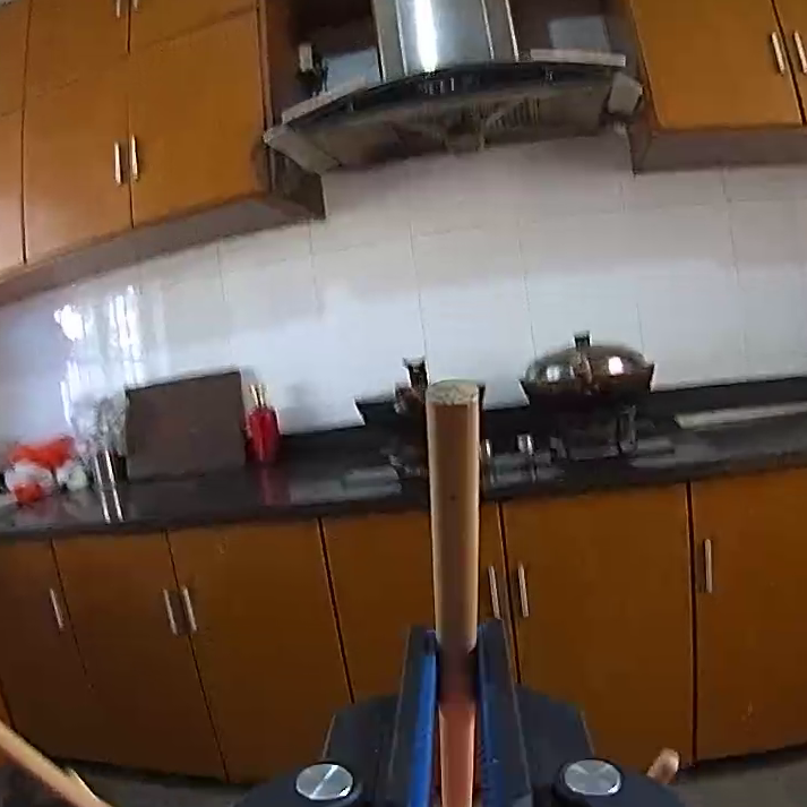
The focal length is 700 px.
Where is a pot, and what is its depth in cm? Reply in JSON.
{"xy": [586, 374], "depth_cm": 151.6}
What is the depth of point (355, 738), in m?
0.09
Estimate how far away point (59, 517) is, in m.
1.65
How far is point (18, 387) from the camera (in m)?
2.18
